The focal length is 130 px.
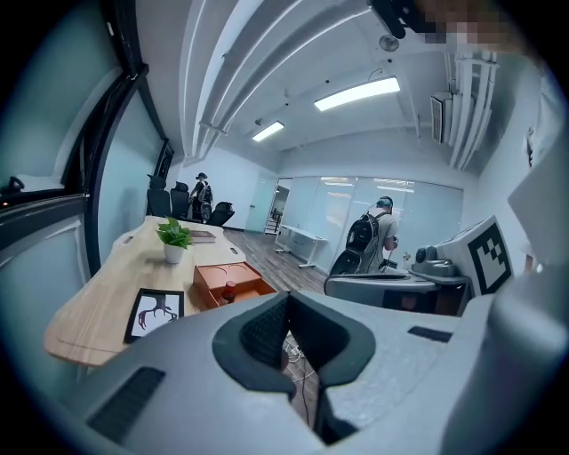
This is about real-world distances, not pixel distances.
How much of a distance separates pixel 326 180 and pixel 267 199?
2362mm

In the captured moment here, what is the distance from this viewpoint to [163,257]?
1.685ft

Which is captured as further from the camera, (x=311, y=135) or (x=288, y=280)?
(x=311, y=135)

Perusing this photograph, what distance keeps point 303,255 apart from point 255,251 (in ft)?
4.12

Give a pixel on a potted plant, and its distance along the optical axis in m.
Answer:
(175, 239), 0.491 m

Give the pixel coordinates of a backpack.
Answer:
(369, 235)

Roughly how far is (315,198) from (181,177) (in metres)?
3.95

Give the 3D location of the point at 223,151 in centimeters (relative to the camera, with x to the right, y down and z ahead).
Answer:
(-202.5, -244.3, 379.4)

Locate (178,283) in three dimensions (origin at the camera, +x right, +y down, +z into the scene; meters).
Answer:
(-0.408, 0.217, 0.406)

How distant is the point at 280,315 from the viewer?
0.288 ft

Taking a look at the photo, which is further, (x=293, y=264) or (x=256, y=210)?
(x=256, y=210)

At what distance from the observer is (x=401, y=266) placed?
184.6 cm

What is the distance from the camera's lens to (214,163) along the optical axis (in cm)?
372.1

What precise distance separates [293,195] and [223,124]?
120.34 inches

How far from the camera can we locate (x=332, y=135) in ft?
10.32

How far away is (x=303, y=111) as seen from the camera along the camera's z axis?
252.4 centimetres

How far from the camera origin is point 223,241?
1.06 metres

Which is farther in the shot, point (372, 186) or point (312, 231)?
point (312, 231)

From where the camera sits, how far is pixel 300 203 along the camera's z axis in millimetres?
4007
